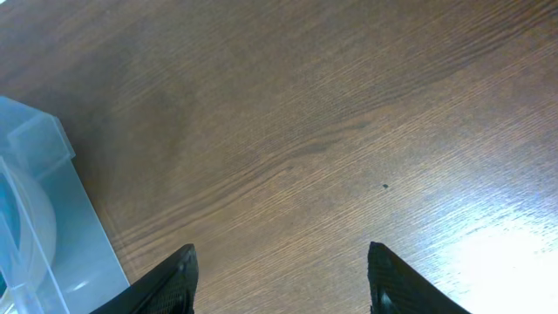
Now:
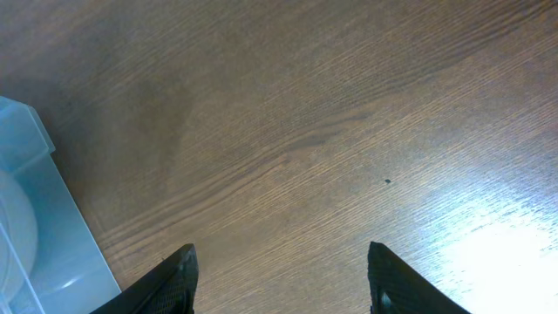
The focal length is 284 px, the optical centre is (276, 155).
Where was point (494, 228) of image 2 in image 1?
[488, 231]
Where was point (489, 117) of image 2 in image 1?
[480, 126]
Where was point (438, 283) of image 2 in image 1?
[436, 284]
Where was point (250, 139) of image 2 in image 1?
[256, 146]
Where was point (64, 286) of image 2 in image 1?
[76, 288]
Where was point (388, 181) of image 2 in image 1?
[386, 186]
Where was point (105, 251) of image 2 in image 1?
[118, 252]
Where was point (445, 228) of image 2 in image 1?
[441, 230]
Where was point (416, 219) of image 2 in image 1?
[413, 222]
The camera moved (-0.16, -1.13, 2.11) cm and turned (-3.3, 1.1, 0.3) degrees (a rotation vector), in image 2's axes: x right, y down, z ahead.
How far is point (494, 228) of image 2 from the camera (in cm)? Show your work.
In image 1: (488, 231)
Lens distortion: small
Without the rotation = (488, 231) rotated by (3.3, -1.1, -0.3) degrees = (477, 212)
Disparity in x = 477 − 494 = -17 px
Pixels from centre = 477 − 276 = 201 px
Depth = (focal length × move right − pixels from centre × move ahead) ÷ disparity = (284 × (-0.16) − 201 × 2.11) ÷ (-17) = (-45.44 − 424.11) ÷ (-17) = -469.55 ÷ (-17) = 27.6 cm
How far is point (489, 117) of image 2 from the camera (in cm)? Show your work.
In image 1: (480, 126)
Lens distortion: small
Without the rotation = (480, 126) rotated by (3.3, -1.1, -0.3) degrees = (473, 109)
Disparity in x = 473 − 489 = -16 px
Pixels from centre = 473 − 276 = 197 px
Depth = (focal length × move right − pixels from centre × move ahead) ÷ disparity = (284 × (-0.16) − 197 × 2.11) ÷ (-16) = (-45.44 − 415.67) ÷ (-16) = -461.11 ÷ (-16) = 28.8 cm
